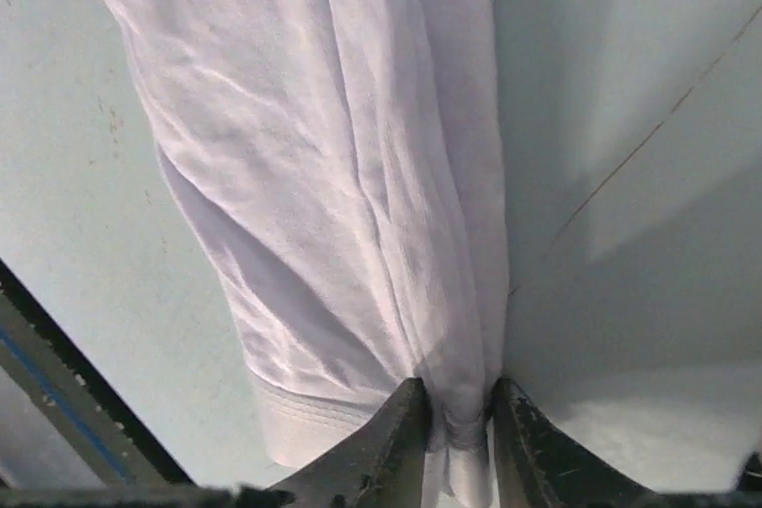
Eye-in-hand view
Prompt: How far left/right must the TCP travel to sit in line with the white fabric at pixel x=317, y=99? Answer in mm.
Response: Left: 31 millimetres

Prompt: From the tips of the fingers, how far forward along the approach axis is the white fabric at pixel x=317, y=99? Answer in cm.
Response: 3.5 centimetres

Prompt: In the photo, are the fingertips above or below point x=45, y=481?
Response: Above

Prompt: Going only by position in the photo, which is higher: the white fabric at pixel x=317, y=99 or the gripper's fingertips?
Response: The white fabric at pixel x=317, y=99

